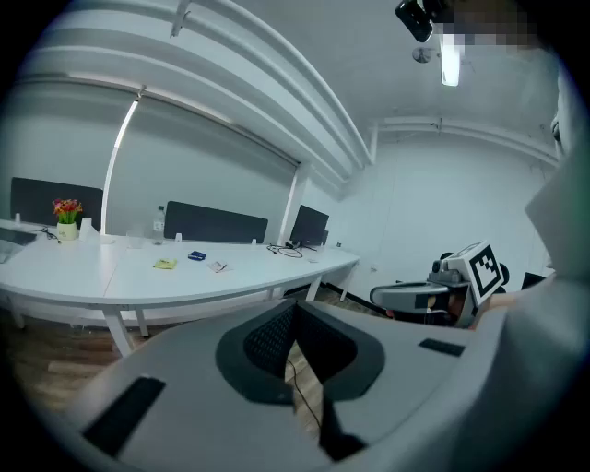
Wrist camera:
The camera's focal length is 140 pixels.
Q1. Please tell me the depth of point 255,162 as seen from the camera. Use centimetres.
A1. 129 centimetres

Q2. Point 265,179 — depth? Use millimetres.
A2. 1418 millimetres

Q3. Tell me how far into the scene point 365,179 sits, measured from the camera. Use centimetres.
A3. 211 centimetres

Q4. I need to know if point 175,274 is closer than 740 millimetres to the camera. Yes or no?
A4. Yes

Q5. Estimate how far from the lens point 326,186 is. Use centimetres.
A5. 196 centimetres

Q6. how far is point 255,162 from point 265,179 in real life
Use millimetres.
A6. 200 millimetres

